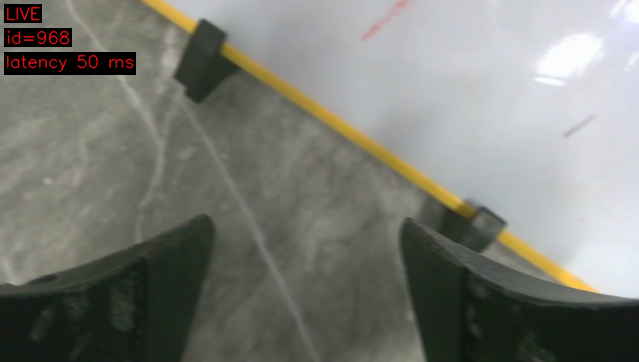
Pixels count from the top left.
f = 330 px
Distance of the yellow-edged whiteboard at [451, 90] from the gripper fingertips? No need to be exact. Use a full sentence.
The yellow-edged whiteboard at [451, 90] sits 0.08 m from the gripper's fingertips.
